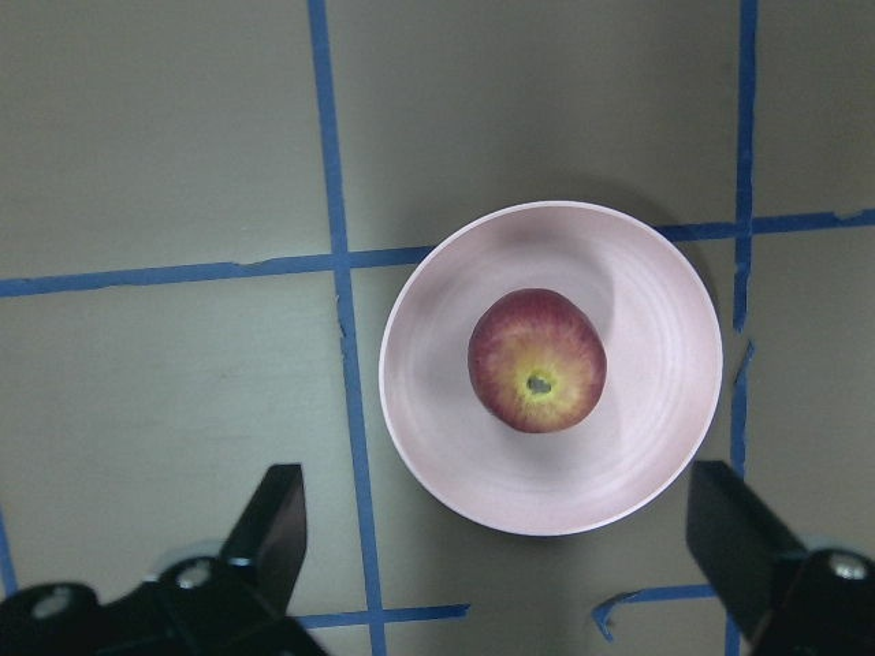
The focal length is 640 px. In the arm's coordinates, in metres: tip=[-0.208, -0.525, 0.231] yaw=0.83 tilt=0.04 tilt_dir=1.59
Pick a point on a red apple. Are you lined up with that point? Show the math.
Red apple: at (536, 351)
Spot straight below the gripper: (466, 321)
Gap right in the image ~ 0.032 m
Gap up in the image ~ -0.004 m
Image right, in the arm's axes = (cos(yaw), sin(yaw)) = (cos(0.83), sin(0.83)) = (0.675, 0.738)
Image up, in the arm's axes = (-sin(yaw), cos(yaw)) = (-0.738, 0.675)
Move = gap right * image right + gap up * image up = 0.032 * (0.675, 0.738) + (-0.004) * (-0.738, 0.675) = (0.025, 0.021) m
New position = tip + move = (-0.208, -0.525) + (0.025, 0.021) = (-0.183, -0.504) m
Length of the move = sqrt(0.025**2 + 0.021**2) = 0.033 m
Lined up (within 0.02 m)? 0.033 >= 0.02, so no
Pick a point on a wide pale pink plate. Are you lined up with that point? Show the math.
Wide pale pink plate: at (576, 479)
Spot straight below the gripper: (466, 321)
Gap right in the image ~ 0.067 m
Gap up in the image ~ -0.101 m
Image right, in the arm's axes = (cos(yaw), sin(yaw)) = (cos(0.83), sin(0.83)) = (0.675, 0.738)
Image up, in the arm's axes = (-sin(yaw), cos(yaw)) = (-0.738, 0.675)
Move = gap right * image right + gap up * image up = 0.067 * (0.675, 0.738) + (-0.101) * (-0.738, 0.675) = (0.120, -0.019) m
New position = tip + move = (-0.208, -0.525) + (0.120, -0.019) = (-0.088, -0.544) m
Length of the move = sqrt(0.120**2 + (-0.019)**2) = 0.121 m
Lined up (within 0.02 m)? 0.121 >= 0.02, so no
